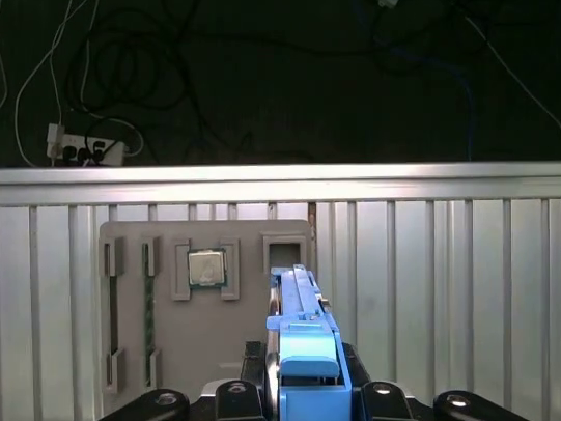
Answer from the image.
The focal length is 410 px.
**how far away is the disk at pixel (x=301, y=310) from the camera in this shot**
Roughly 16.6 cm from the viewpoint.

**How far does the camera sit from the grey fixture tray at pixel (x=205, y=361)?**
Estimated at 40.9 cm.

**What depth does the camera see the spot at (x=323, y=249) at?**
The spot at (x=323, y=249) sits about 41.7 cm away.

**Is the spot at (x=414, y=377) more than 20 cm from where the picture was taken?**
yes

